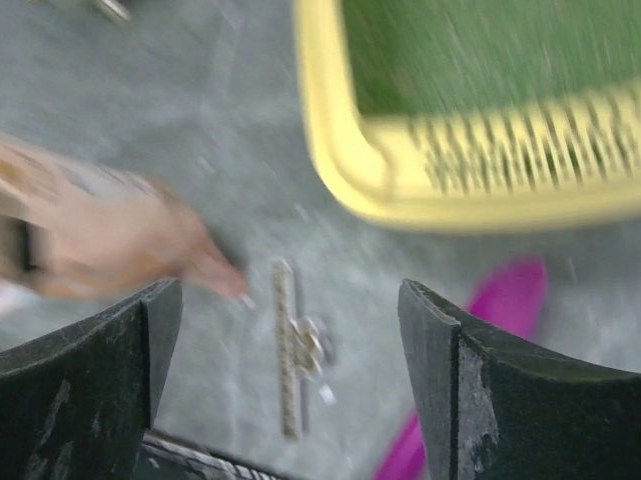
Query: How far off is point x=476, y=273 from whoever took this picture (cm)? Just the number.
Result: 35.6
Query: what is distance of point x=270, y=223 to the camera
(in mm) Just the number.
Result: 404
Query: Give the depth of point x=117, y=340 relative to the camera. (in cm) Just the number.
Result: 9.9
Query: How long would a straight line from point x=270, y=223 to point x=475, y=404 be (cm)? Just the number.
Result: 33.2
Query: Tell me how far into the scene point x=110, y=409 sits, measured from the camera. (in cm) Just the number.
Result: 9.5
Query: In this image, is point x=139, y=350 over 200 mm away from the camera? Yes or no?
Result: No
